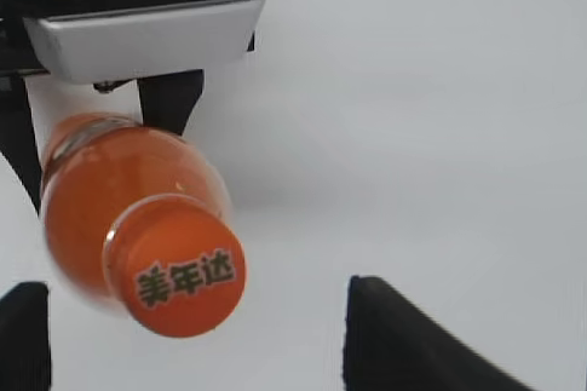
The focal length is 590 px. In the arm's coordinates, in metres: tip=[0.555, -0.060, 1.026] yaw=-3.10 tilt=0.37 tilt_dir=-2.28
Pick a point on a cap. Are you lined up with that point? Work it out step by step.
Cap: at (182, 266)
Spot straight below the gripper: (188, 308)
Error right in the image: about -0.002 m
Error up in the image: about 0.009 m
Image right, in the arm's axes = (cos(yaw), sin(yaw)) = (cos(-3.10), sin(-3.10)) = (-0.999, -0.042)
Image up, in the arm's axes = (-sin(yaw), cos(yaw)) = (0.042, -0.999)
Move = error right * image right + error up * image up = -0.002 * (-0.999, -0.042) + 0.009 * (0.042, -0.999) = (0.002, -0.009) m
Target = tip + move = (0.555, -0.060) + (0.002, -0.009) = (0.557, -0.069) m
Length of the move = sqrt(0.002^2 + (-0.009)^2) = 0.009 m
Lined up (within 0.02 m)? 0.009 < 0.02, so yes
